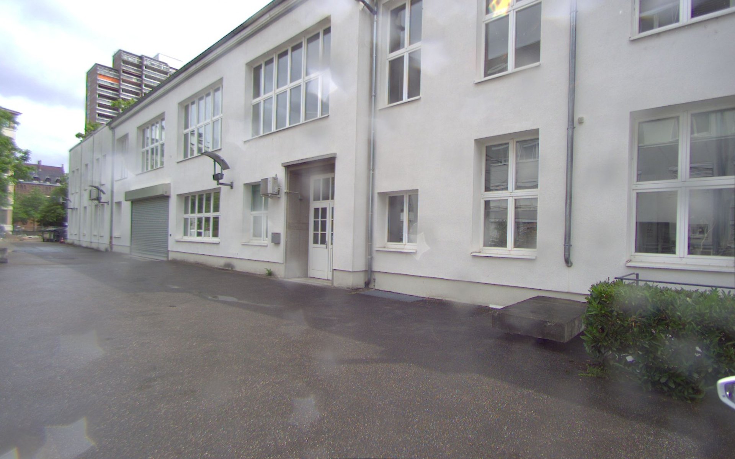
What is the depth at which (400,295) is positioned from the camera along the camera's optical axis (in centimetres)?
920

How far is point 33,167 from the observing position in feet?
146

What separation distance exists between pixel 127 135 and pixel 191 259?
12.2 meters

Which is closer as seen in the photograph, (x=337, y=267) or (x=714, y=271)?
(x=714, y=271)

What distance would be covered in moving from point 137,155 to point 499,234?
2229 centimetres

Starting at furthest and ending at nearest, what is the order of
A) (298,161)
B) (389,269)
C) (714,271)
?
(298,161) → (389,269) → (714,271)

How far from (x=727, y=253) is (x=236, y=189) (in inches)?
528

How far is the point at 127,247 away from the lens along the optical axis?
23668 mm

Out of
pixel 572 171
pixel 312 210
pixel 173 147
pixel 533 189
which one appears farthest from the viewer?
pixel 173 147

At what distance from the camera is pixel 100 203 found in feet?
92.4

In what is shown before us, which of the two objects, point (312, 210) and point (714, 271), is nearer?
point (714, 271)

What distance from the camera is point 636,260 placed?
6329mm

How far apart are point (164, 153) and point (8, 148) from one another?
1568 inches

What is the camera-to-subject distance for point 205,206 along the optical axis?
20261 mm

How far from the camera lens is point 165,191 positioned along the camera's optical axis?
18.8 metres

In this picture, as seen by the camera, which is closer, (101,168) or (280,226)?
(280,226)

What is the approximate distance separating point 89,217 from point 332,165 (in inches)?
1138

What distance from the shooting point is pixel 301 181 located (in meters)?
12.3

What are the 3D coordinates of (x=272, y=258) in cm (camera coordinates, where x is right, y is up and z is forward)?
(-321, -83, 1231)

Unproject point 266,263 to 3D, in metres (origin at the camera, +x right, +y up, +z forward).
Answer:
(-3.46, -1.01, 12.61)

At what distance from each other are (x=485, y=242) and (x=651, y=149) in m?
3.55

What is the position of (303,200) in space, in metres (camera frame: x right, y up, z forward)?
(-2.19, 1.00, 12.32)

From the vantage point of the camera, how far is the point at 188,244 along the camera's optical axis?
17.0m
